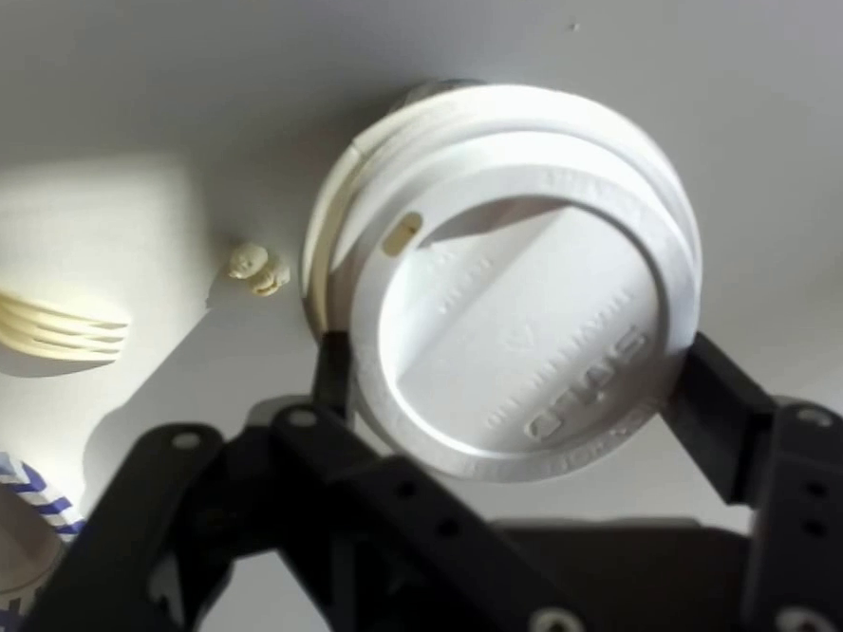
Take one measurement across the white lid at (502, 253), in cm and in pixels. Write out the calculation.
True size ≈ 8.9 cm
Edge pixels: (482, 480), (517, 86)
Size in the image = √((517 - 482)² + (480 - 86)²) = 396 px
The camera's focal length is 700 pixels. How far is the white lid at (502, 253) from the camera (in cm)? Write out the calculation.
Distance from the camera = focal length · true size / size in the image = 700 · 8.9 / 396 = 15.7 cm
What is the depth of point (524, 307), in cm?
14.9
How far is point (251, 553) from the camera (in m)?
0.119
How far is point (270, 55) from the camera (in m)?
0.249
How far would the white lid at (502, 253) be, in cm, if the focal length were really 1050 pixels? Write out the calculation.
Distance from the camera = focal length · true size / size in the image = 1050 · 8.9 / 396 = 23.6 cm
